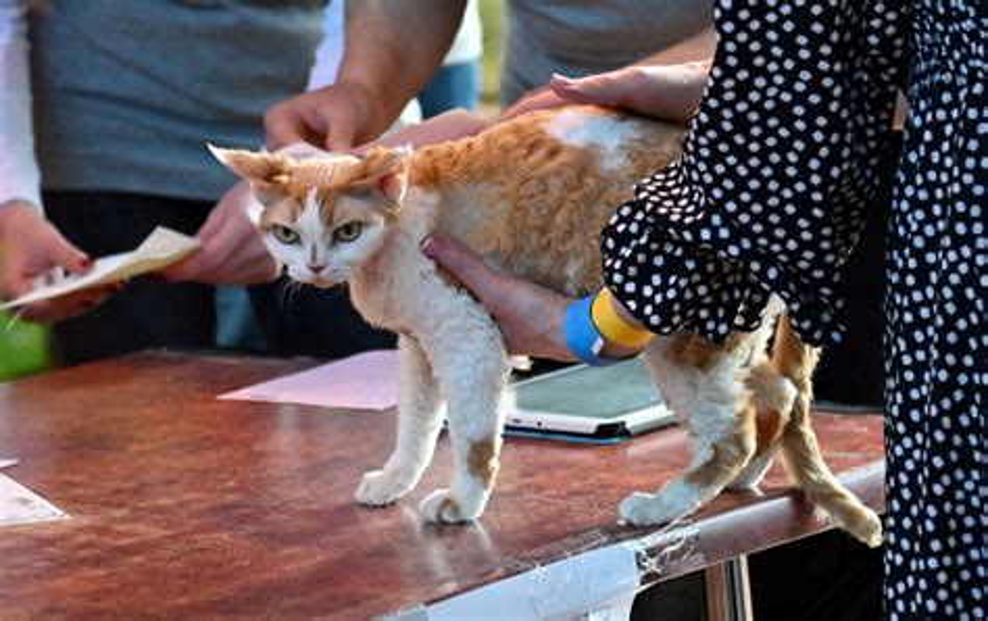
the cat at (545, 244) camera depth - 2.18 meters
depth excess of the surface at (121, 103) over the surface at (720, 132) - 1.24 meters
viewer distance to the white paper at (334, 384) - 2.76 meters
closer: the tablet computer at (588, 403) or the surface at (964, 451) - the surface at (964, 451)
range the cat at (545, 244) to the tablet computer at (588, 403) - 0.41 meters
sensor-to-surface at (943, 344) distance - 1.82 meters
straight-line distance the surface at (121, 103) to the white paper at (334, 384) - 0.55 meters
